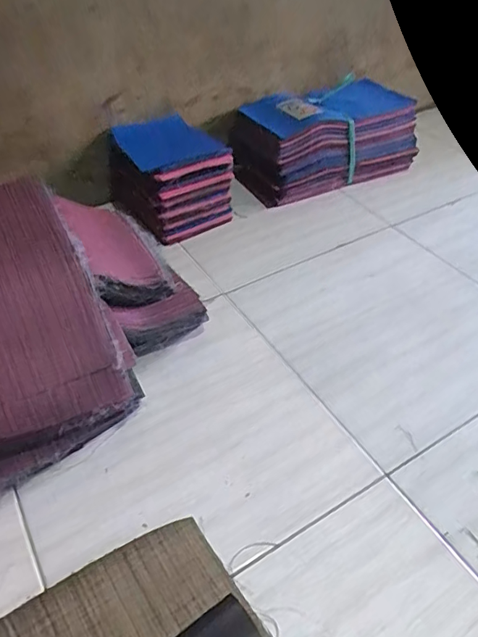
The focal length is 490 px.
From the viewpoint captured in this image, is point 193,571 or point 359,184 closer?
point 193,571

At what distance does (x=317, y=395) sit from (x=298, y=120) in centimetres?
61.5

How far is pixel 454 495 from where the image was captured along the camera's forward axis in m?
0.589

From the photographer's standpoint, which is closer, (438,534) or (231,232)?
(438,534)

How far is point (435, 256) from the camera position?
0.937 metres

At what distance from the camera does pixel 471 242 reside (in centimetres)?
98.1

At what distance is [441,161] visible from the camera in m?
1.185

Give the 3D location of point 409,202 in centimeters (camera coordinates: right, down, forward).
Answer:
(38.3, -26.0, 109.2)

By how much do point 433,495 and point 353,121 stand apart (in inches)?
30.47

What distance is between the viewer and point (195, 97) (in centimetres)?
104.0

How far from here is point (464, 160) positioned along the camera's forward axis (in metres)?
1.173

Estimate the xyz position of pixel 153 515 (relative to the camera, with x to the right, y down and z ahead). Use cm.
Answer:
(-10.0, 23.0, 56.9)

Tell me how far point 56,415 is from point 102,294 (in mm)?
168

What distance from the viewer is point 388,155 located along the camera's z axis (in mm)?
1113

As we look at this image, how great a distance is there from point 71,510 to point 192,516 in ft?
0.475

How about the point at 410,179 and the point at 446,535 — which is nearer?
the point at 446,535

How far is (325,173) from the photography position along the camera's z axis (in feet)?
3.480

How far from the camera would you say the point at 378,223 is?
40.32 inches

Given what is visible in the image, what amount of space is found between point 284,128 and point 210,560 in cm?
81.8

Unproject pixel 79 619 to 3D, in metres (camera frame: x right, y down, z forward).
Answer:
(-0.161, 0.303, 0.490)

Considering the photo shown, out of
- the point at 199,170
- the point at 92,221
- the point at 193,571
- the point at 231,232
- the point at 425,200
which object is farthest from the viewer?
the point at 425,200

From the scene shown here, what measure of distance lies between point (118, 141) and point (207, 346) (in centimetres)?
47.8

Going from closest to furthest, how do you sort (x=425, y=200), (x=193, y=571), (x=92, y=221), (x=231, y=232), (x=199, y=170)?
(x=193, y=571)
(x=92, y=221)
(x=199, y=170)
(x=231, y=232)
(x=425, y=200)
